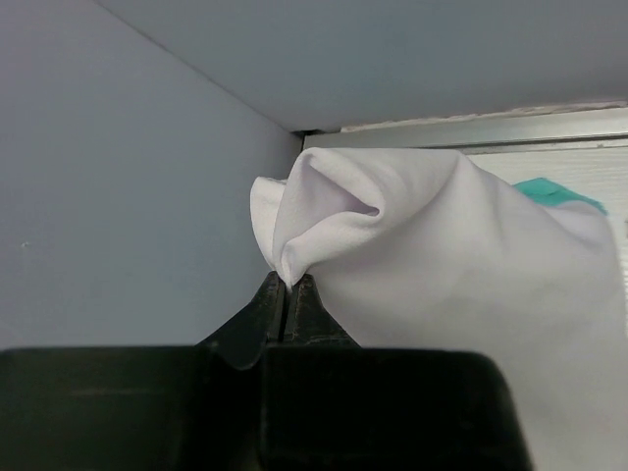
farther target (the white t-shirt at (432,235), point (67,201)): Point (67,201)
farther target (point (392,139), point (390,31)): Point (392,139)
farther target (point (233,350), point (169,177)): Point (169,177)
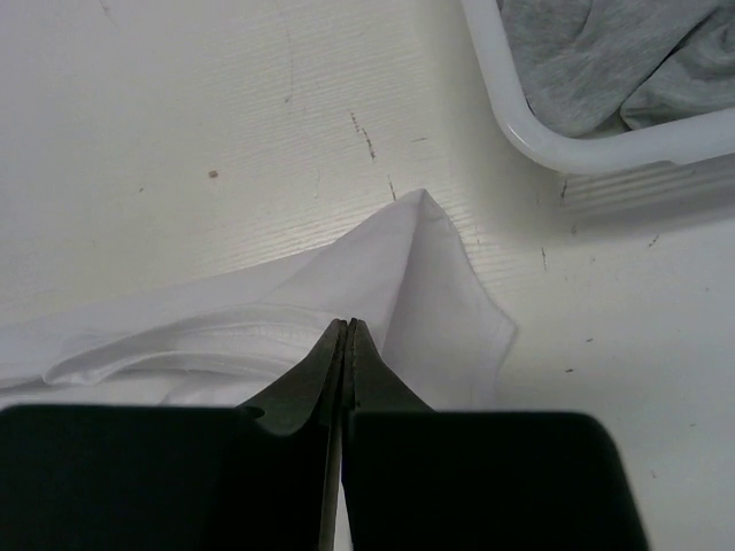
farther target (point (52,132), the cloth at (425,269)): Point (52,132)
